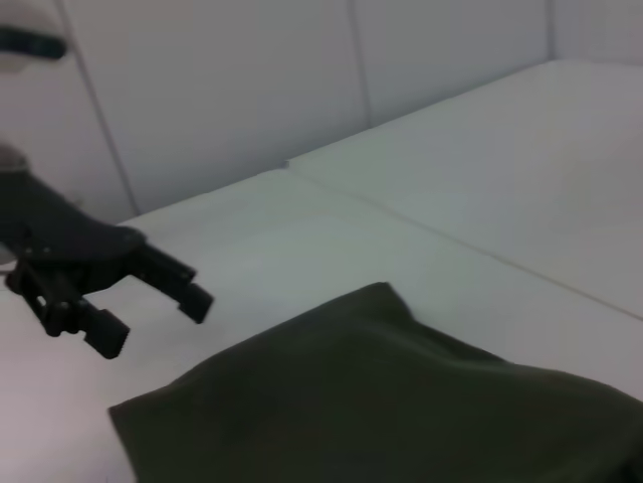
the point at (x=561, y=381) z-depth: 39.5 centimetres
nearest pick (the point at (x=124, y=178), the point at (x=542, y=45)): The point at (x=124, y=178)
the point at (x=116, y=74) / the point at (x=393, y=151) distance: 36.8 centimetres
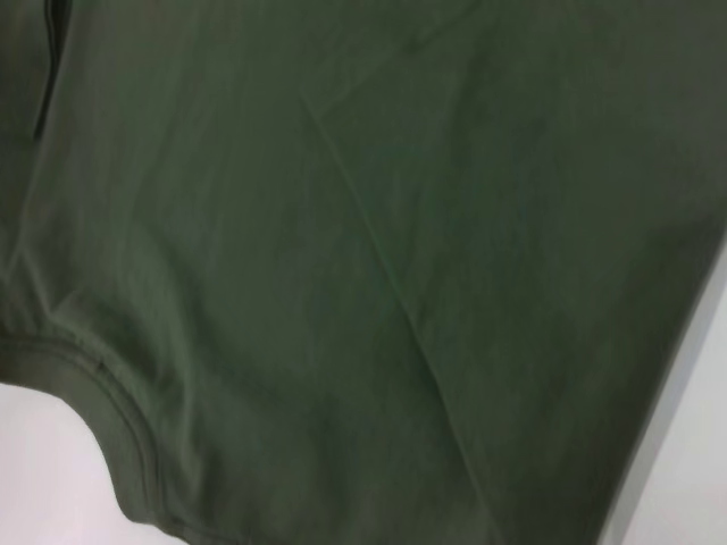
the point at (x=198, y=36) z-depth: 32.9 centimetres
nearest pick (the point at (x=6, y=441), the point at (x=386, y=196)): The point at (x=386, y=196)
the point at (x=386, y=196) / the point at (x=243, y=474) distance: 12.4 centimetres
